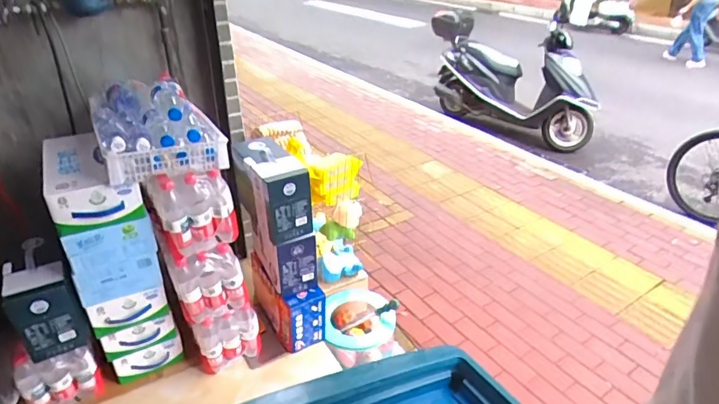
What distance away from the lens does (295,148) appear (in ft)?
4.801

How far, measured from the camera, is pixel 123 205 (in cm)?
110.5

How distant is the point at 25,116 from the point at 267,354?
102.6 cm

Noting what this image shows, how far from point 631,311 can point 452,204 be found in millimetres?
1152

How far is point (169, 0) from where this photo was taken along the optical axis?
1362mm

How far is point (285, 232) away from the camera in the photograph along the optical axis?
4.390ft

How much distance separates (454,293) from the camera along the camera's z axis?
7.153 ft

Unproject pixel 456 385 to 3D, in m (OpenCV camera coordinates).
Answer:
(0.109, 0.204, 0.518)

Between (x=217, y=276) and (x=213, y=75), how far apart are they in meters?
0.676

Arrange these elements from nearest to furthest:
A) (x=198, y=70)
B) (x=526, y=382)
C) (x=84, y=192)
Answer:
1. (x=84, y=192)
2. (x=198, y=70)
3. (x=526, y=382)

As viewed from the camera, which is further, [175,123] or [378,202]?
[378,202]

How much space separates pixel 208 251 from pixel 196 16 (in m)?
0.723

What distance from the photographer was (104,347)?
4.214ft

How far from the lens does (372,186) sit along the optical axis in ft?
9.301

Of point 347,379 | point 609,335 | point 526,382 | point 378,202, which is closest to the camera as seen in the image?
point 347,379

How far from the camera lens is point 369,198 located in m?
2.806

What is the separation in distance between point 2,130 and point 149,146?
62.7 centimetres

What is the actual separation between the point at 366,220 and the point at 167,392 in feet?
4.867

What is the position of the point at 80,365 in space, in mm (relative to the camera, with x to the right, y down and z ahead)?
(-761, 446, 1267)

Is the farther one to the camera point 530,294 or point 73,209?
point 530,294

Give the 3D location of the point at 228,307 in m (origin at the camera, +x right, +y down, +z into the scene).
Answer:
(-0.379, 0.305, 1.342)

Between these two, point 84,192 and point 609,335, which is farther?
point 609,335

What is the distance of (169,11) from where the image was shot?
1379mm
